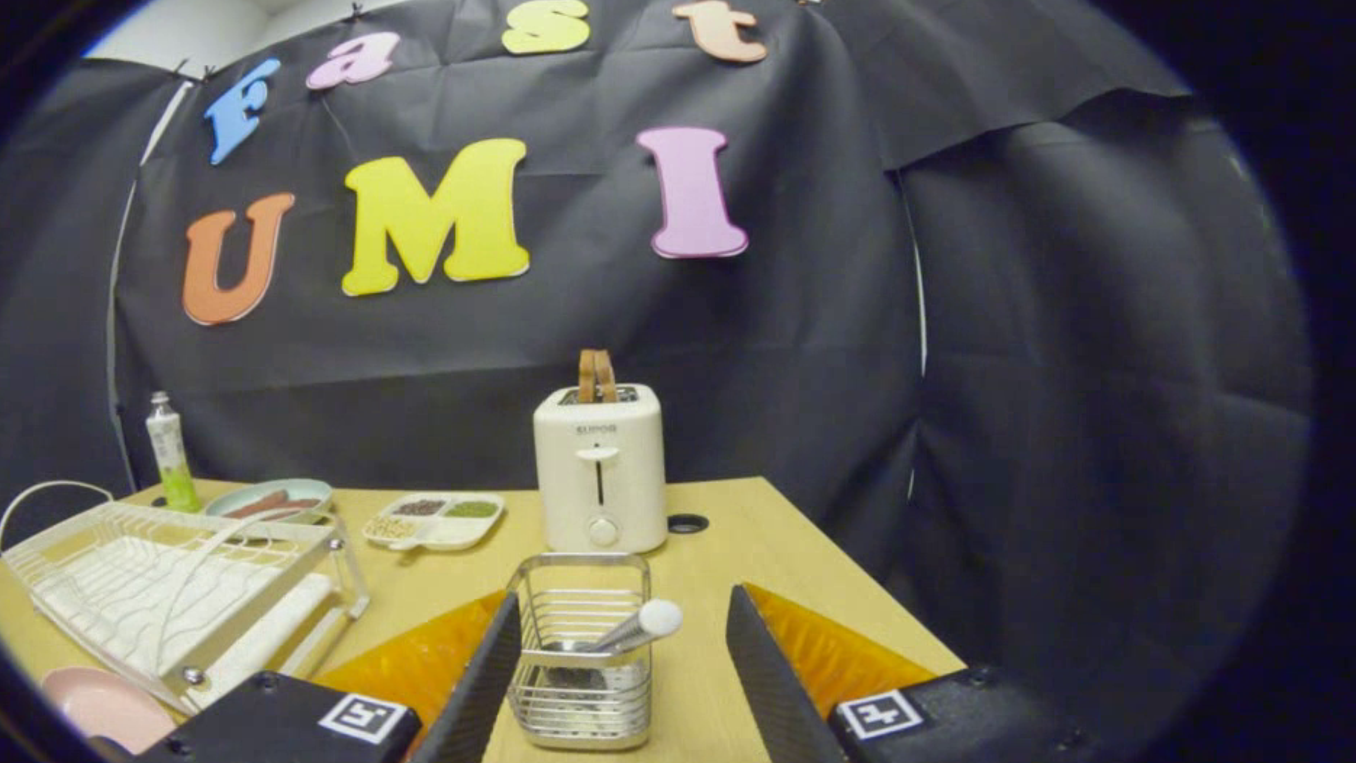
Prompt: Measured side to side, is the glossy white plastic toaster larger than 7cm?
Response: yes

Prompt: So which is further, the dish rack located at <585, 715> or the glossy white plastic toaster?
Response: glossy white plastic toaster

